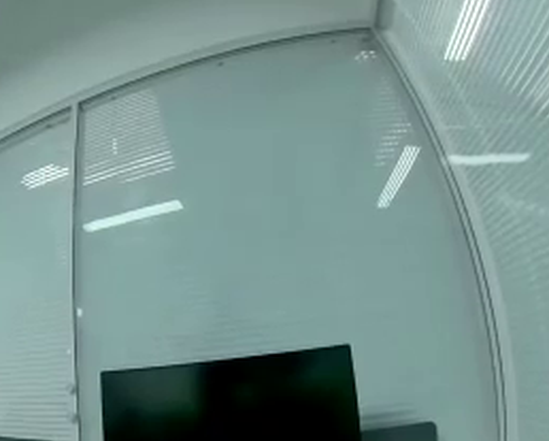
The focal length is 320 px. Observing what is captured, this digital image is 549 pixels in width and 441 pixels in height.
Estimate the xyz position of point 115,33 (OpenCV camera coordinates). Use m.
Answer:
(-0.699, -0.982, 1.466)

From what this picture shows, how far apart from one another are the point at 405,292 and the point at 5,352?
1.348 m

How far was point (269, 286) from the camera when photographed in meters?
0.914

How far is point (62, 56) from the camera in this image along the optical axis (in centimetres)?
144.9

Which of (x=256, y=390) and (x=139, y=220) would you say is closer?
(x=256, y=390)

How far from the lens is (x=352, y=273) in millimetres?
931

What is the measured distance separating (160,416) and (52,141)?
48.48 inches

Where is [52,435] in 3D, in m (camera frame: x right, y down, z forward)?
(-0.684, 0.664, 0.691)

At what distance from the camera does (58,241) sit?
99.2cm

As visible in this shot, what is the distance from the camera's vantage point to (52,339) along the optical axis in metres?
0.836

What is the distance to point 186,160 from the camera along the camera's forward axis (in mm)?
1107

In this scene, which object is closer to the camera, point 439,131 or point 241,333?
point 241,333

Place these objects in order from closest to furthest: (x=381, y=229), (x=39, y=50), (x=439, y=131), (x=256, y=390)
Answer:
(x=256, y=390), (x=381, y=229), (x=439, y=131), (x=39, y=50)

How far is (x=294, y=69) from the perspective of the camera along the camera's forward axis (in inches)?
50.05

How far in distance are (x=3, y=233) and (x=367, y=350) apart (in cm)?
139.9

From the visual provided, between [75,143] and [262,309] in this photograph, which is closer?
[262,309]

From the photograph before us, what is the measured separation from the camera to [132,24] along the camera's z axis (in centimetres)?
148.0

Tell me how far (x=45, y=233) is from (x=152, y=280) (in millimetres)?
503

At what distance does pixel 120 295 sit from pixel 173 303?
0.186 meters

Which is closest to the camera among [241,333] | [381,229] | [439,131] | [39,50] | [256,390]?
[256,390]

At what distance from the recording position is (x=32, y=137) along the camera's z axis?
1235 millimetres

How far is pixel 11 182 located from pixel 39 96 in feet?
1.596

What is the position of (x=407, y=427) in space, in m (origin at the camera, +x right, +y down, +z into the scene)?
(0.367, 0.478, 0.713)
